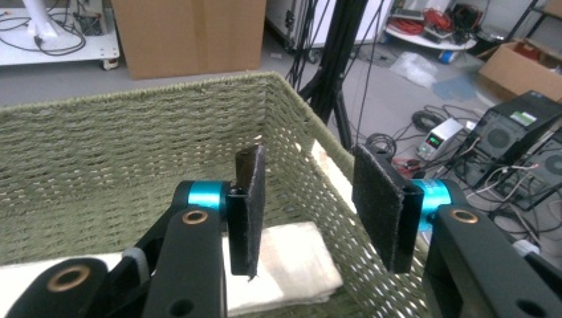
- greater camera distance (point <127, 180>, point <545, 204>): point <545, 204>
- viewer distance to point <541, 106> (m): 1.22
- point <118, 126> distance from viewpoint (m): 0.26
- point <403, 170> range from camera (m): 1.31
